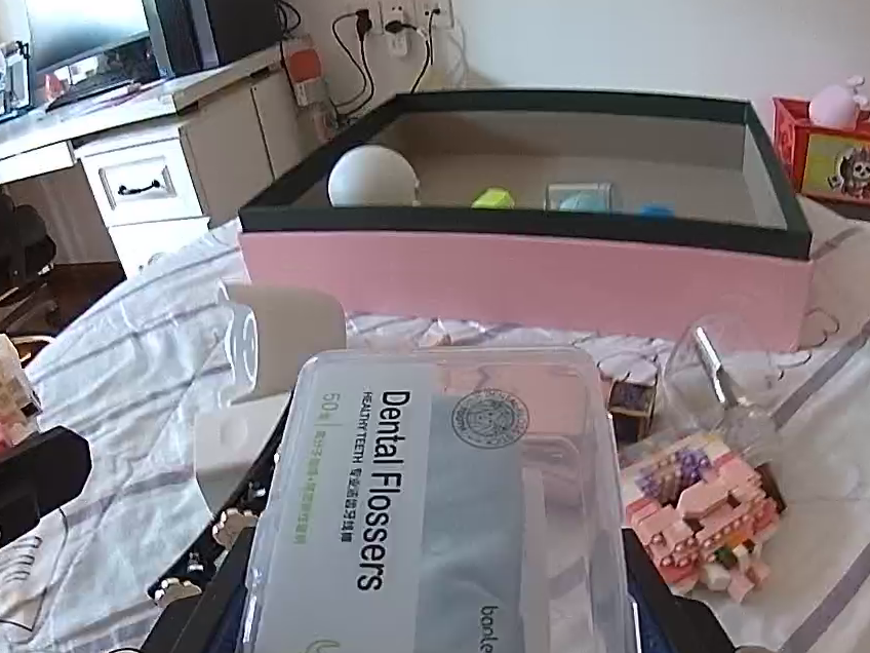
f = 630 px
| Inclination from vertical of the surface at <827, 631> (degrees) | 90 degrees |
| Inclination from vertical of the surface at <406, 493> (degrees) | 77 degrees |
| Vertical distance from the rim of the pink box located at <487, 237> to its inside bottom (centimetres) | 5.2 centimetres |
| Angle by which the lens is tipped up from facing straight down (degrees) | 57 degrees |
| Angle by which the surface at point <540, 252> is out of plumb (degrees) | 3 degrees |
